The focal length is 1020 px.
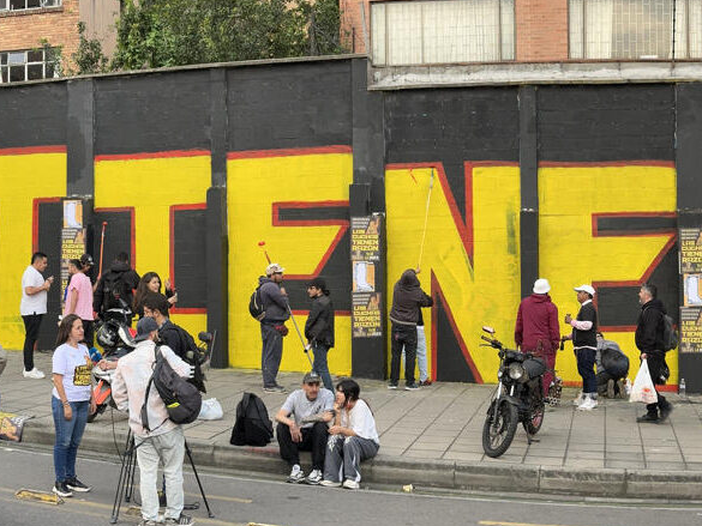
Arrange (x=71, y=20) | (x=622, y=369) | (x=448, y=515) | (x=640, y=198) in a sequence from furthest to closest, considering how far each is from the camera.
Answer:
(x=71, y=20)
(x=640, y=198)
(x=622, y=369)
(x=448, y=515)

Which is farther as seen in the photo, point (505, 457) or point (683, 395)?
point (683, 395)

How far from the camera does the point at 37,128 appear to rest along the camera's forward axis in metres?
18.8

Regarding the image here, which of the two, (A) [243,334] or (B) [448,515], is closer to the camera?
(B) [448,515]

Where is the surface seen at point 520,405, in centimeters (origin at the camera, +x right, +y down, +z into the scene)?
(183, 155, 1091)

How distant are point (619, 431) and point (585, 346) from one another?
192 cm

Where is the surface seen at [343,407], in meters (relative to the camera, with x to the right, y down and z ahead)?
(-0.07, 1.41, 9.94)

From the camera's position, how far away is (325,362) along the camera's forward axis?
14.1 metres

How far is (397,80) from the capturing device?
17.1 meters

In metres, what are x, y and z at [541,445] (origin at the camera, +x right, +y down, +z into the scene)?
(2.12, 2.03, 11.19)

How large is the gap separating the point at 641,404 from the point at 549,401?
4.31 ft

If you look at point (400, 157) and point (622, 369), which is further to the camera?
point (400, 157)

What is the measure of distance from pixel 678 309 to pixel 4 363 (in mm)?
10646

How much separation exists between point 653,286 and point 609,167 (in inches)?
125

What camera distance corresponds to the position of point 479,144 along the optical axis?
16025 mm

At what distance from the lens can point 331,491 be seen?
31.7ft

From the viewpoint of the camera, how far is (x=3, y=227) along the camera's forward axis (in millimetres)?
19082

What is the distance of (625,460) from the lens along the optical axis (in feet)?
34.1

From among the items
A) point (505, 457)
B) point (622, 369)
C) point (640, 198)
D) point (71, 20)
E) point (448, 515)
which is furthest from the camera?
point (71, 20)

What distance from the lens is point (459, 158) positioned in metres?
16.1

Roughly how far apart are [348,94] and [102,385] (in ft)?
24.6

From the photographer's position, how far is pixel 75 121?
60.1ft

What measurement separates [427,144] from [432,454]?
689 centimetres
